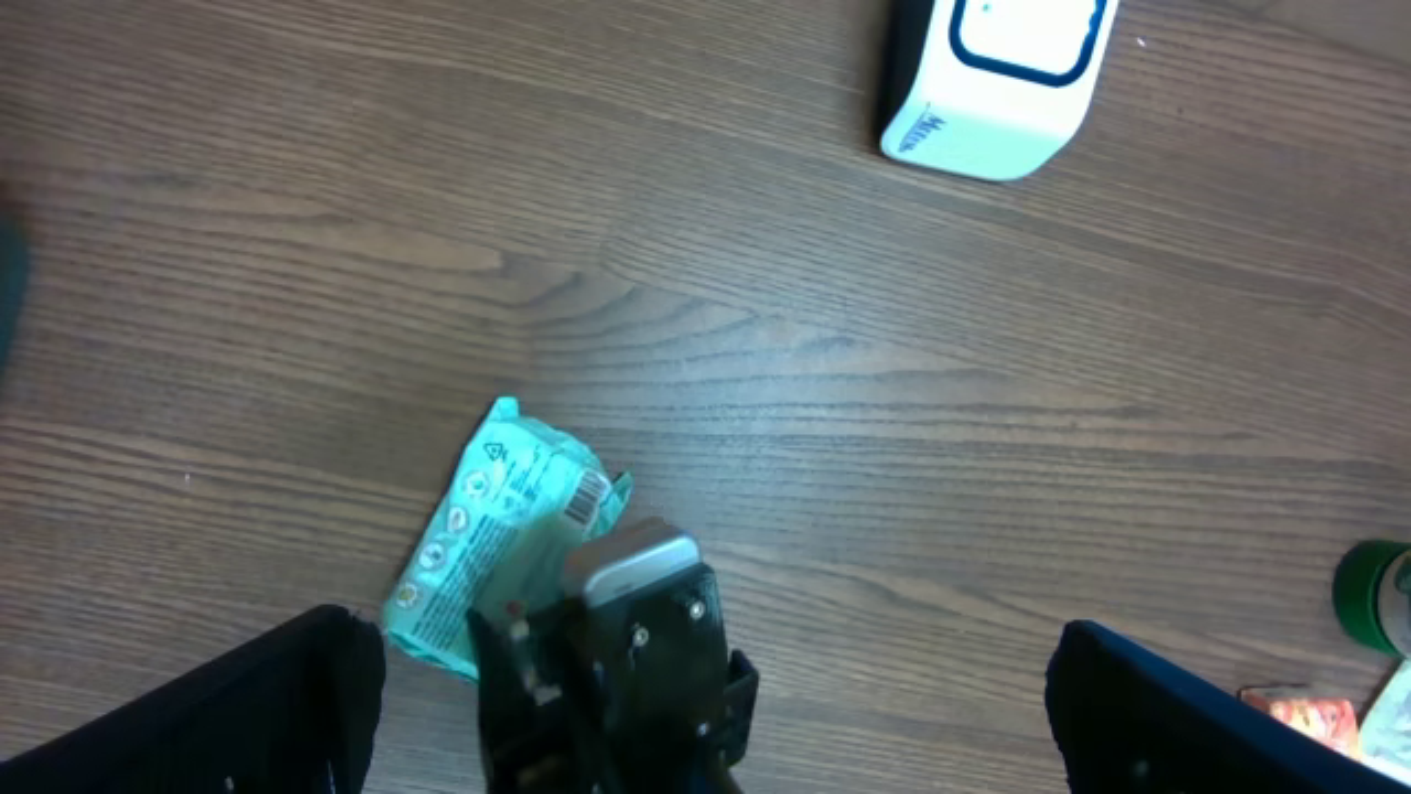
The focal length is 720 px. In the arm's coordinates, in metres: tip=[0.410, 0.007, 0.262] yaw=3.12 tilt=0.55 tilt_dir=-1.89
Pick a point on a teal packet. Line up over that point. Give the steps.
Teal packet: pixel (532, 499)
Going straight down, the gripper lands at: (628, 535)
Error right in the image ≈ -0.036 m
Error up in the image ≈ 0.002 m
Image right, in the arm's axes = (cos(yaw), sin(yaw)) = (cos(3.12), sin(3.12)) = (-1.000, 0.022)
Image up, in the arm's axes = (-sin(yaw), cos(yaw)) = (-0.022, -1.000)
Move = error right * image right + error up * image up = -0.036 * (-1.000, 0.022) + 0.002 * (-0.022, -1.000) = (0.036, -0.003) m
New position = tip + move = (0.410, 0.007) + (0.036, -0.003) = (0.446, 0.004) m
Length of the move = sqrt(0.036^2 + (-0.003)^2) = 0.036 m
Lined up before the move (within 0.02 m)? 0.036 >= 0.02, so no
